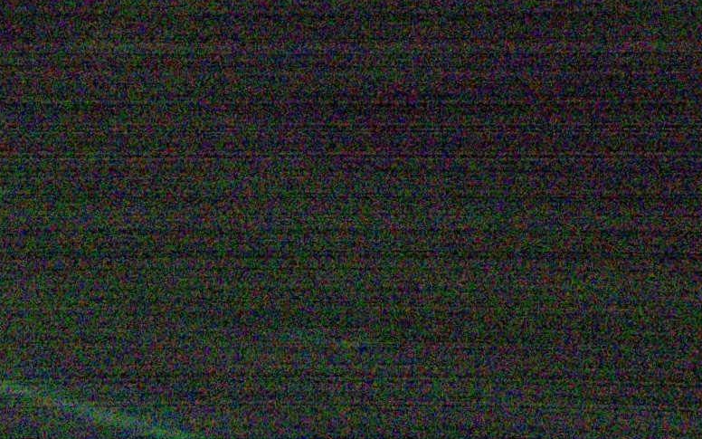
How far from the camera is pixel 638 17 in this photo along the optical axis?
694 centimetres

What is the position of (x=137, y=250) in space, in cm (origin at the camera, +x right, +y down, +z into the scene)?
(-228, 31, 941)

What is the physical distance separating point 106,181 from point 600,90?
7.31 m

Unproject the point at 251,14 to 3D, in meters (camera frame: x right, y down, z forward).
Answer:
(-1.37, -2.71, 12.03)

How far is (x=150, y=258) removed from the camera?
9.23m

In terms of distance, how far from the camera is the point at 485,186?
333 inches

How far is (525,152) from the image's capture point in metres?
8.66

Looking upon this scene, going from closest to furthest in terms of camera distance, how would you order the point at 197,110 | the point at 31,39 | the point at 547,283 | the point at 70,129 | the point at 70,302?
1. the point at 547,283
2. the point at 70,302
3. the point at 197,110
4. the point at 70,129
5. the point at 31,39

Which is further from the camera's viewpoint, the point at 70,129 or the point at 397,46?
the point at 70,129

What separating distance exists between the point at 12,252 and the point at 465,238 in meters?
6.16

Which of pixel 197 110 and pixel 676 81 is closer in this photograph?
pixel 676 81

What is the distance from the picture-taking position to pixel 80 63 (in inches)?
590

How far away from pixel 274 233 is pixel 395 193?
1.25 metres

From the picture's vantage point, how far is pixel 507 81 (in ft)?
28.5

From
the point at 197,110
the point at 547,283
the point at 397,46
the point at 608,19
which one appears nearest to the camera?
the point at 608,19

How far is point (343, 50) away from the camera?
9661mm

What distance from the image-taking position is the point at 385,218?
27.5 feet

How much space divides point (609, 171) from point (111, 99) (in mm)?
7273

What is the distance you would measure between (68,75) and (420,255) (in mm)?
9329

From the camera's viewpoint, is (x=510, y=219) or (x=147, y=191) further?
(x=147, y=191)

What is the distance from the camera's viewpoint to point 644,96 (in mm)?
6684

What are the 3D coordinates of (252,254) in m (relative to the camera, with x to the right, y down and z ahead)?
(-0.95, 0.32, 8.50)

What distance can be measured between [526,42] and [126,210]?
16.8 feet
